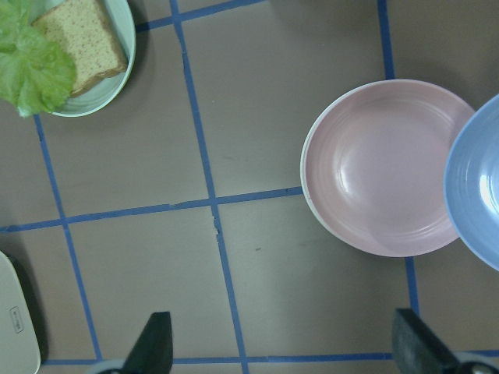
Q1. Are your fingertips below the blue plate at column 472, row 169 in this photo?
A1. Yes.

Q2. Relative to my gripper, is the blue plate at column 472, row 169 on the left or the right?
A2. Looks like right.

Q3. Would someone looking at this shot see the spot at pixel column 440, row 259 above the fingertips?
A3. Yes.

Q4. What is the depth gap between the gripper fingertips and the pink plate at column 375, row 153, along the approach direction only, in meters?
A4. Still 0.281 m.

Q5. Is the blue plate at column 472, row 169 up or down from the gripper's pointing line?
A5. The gripper should go up.

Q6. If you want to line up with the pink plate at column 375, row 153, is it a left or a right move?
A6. That's right.

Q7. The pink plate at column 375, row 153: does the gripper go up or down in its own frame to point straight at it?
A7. Go up.

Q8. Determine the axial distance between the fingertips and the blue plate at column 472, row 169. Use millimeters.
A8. About 242 mm, forward only.

